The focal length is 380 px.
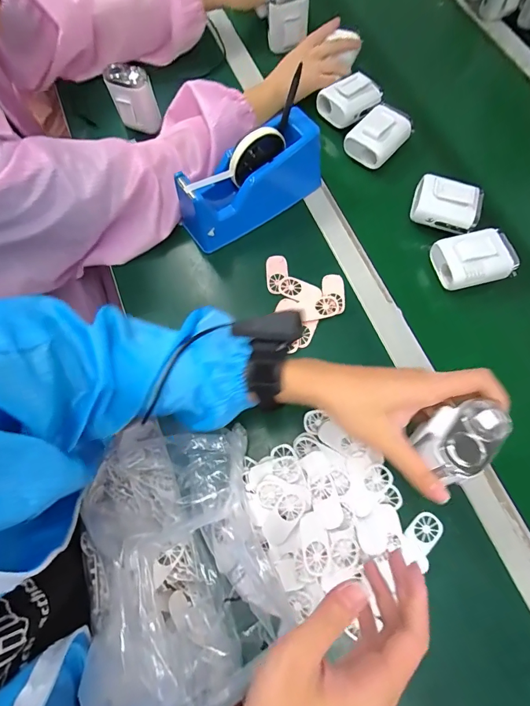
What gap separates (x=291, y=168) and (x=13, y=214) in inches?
13.27

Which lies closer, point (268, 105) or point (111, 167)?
point (111, 167)

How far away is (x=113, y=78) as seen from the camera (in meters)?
0.55

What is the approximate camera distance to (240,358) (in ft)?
1.17

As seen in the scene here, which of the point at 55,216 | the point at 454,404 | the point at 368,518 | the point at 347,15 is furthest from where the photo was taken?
the point at 347,15

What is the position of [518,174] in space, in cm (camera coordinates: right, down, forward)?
(52.4, -36.9, 78.0)

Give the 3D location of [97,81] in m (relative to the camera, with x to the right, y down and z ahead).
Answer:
(-0.294, -0.477, 0.661)

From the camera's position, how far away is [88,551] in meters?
0.41

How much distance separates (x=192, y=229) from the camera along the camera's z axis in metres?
0.51

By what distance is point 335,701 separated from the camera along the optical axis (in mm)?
228

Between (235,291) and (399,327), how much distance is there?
8.96 inches

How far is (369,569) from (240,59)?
83.4cm

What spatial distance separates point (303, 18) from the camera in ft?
2.07

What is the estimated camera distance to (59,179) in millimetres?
422

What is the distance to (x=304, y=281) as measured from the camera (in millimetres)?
509

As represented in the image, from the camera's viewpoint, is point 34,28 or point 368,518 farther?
point 34,28

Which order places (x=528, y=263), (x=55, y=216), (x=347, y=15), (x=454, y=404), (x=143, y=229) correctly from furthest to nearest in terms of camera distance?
(x=347, y=15) > (x=528, y=263) > (x=143, y=229) > (x=55, y=216) > (x=454, y=404)

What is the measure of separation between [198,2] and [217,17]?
48 mm

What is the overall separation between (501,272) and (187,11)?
63.6 cm

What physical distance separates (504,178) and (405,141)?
1.251ft

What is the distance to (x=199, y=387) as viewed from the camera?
0.35m

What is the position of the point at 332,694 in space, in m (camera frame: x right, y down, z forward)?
(0.041, 0.210, 0.231)

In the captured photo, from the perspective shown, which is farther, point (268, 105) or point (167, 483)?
point (268, 105)
